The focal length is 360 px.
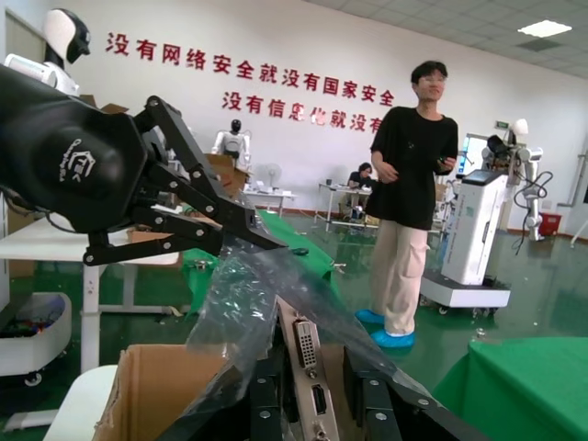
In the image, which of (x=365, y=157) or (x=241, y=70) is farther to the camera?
(x=365, y=157)

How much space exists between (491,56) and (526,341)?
24.208ft

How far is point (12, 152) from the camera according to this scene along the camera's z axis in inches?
8.15

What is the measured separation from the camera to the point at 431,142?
207.6 cm

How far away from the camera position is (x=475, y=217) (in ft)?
9.358

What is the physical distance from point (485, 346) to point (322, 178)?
5.794 meters

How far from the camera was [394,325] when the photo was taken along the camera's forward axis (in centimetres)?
232.8

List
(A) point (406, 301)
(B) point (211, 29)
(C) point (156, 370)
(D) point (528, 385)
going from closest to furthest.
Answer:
1. (C) point (156, 370)
2. (D) point (528, 385)
3. (A) point (406, 301)
4. (B) point (211, 29)

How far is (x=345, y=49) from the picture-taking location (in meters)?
6.312

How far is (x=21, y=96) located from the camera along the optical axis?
211 millimetres

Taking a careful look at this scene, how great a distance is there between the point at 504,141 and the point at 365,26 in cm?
438.1

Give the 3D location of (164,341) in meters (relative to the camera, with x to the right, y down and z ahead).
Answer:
(-0.737, 0.666, 2.016)

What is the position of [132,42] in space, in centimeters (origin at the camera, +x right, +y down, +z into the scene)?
(-260.2, -287.5, 568.6)

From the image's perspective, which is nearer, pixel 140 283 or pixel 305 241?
pixel 305 241

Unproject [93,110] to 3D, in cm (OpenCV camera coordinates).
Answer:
(-12.4, -6.9, 21.9)

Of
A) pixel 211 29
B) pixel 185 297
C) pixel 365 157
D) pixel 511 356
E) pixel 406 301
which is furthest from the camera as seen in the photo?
pixel 365 157

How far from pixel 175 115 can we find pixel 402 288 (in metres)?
2.207

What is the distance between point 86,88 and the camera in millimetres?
5692

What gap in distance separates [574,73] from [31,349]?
909.4cm

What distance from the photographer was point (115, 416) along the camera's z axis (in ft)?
1.174

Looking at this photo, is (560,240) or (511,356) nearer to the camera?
(511,356)

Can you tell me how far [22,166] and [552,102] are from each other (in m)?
8.990

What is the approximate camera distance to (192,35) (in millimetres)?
5832
